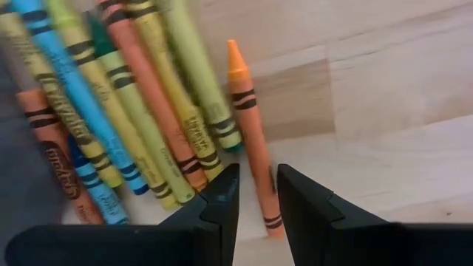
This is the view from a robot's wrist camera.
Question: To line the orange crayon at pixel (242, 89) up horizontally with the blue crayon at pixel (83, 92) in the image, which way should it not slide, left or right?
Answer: right

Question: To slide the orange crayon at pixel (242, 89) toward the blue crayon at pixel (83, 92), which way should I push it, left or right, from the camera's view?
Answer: left

